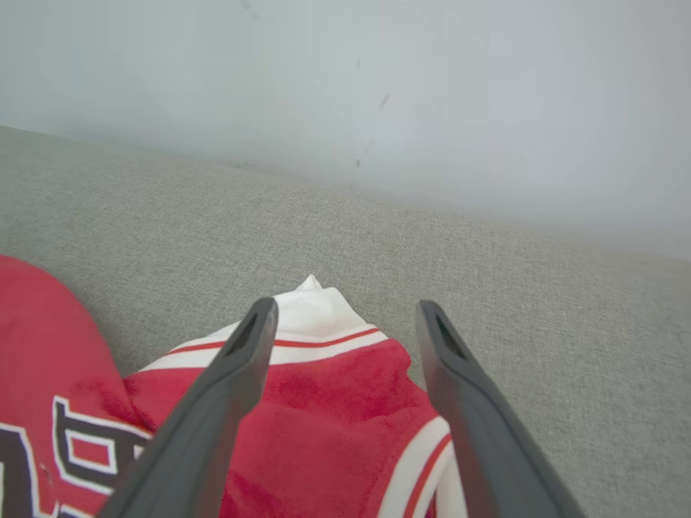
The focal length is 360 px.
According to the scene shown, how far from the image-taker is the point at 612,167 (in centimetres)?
36.4

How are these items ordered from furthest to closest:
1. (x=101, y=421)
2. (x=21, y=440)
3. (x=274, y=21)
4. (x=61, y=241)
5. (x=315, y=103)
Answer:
(x=315, y=103) → (x=274, y=21) → (x=61, y=241) → (x=21, y=440) → (x=101, y=421)

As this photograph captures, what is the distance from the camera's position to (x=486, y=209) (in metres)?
0.460

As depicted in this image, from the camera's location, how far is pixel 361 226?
0.278m

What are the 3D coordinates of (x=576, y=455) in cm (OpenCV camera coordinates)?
(11.9, 10.2, 17.9)

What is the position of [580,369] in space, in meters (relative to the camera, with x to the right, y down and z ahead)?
(0.142, 0.067, 0.211)

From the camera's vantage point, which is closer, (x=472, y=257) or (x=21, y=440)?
(x=21, y=440)

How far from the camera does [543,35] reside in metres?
0.295

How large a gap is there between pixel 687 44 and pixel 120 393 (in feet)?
1.471

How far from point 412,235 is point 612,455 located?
0.586ft

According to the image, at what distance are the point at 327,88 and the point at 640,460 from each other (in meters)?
0.408

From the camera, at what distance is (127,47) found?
0.428m

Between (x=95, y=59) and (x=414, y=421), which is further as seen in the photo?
(x=95, y=59)

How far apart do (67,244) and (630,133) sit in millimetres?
489

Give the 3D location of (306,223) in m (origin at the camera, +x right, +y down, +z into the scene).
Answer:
(-0.031, -0.027, 0.277)

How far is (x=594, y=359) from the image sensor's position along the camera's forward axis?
21.6 centimetres

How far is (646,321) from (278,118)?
1.384ft

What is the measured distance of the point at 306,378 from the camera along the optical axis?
0.578 ft

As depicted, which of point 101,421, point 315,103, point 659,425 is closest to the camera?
point 101,421

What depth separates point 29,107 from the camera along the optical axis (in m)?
0.575

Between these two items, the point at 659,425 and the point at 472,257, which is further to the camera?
the point at 472,257

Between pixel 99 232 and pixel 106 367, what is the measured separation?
136 millimetres

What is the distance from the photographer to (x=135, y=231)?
256 mm
